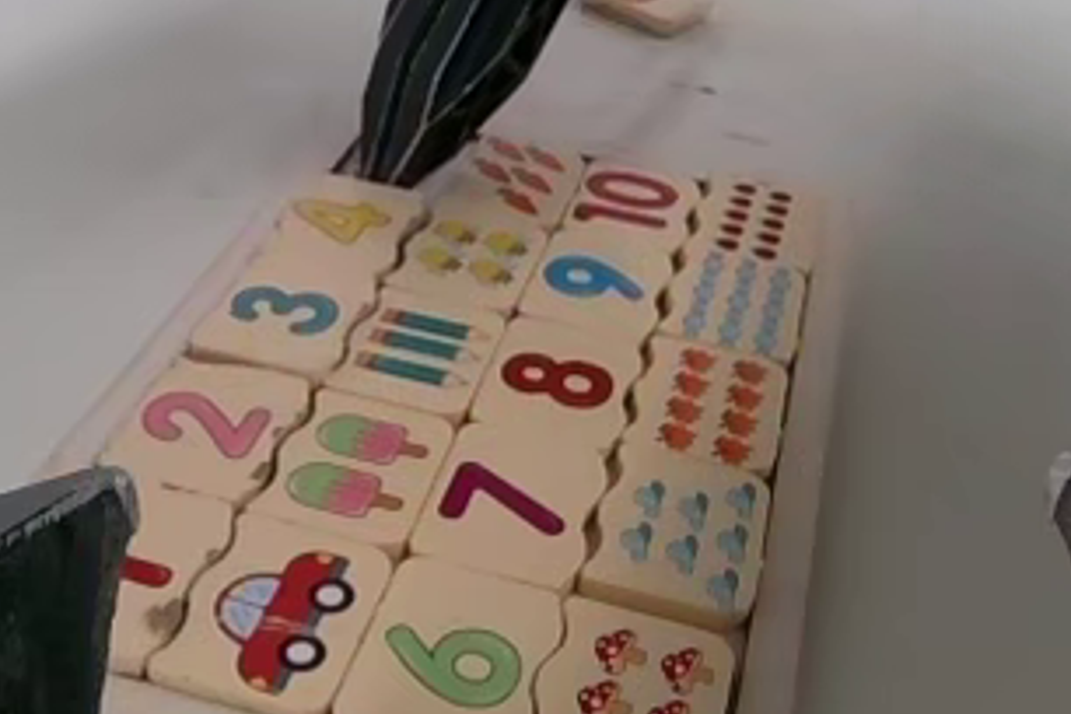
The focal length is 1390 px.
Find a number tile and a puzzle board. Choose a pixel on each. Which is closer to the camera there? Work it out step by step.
Number tile: at (456, 645), depth ≈ 20.8 cm
Puzzle board: at (474, 439), depth ≈ 24.7 cm
Comparison: 20.8 < 24.7
Answer: number tile
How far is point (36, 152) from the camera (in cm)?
31.9
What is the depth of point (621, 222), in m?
0.31
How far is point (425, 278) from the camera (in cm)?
28.7
